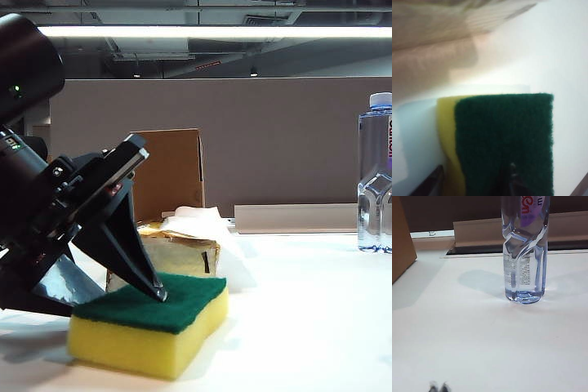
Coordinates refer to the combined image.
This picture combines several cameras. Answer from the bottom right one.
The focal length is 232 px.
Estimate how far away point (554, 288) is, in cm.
38.4
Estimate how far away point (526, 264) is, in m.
0.329
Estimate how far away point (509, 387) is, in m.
0.243
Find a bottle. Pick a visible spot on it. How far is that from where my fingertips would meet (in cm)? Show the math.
Where the fingertips would meet: at (440, 388), depth ≈ 9.6 cm
Bottle: at (523, 253), depth ≈ 32.1 cm
Ahead = object depth − fingertip depth = 32.1 − 9.6 = 22.5 cm
Right of the fingertips ≈ 9.4 cm
Down from the fingertips ≈ -9.9 cm
Total distance = √(ahead² + right² + down²) = √(22.5² + 9.4² + (-9.9)²) = 26.3 cm
